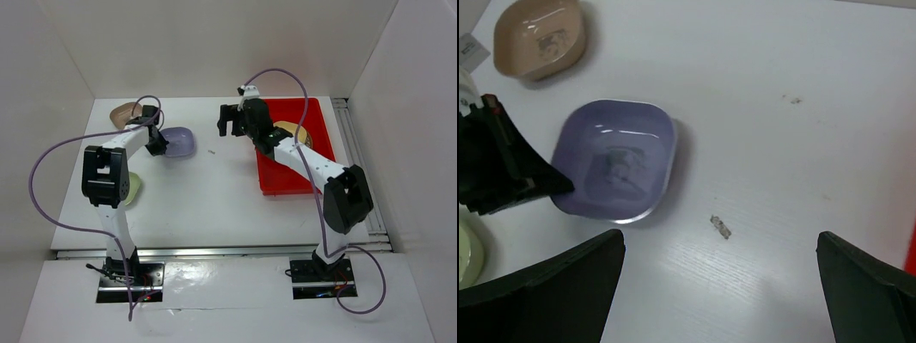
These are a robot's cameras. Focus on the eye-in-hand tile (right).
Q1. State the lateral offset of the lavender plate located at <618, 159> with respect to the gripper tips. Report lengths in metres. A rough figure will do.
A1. 0.13 metres to the left

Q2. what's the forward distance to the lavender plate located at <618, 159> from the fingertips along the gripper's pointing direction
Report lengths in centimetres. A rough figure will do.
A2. 22 centimetres

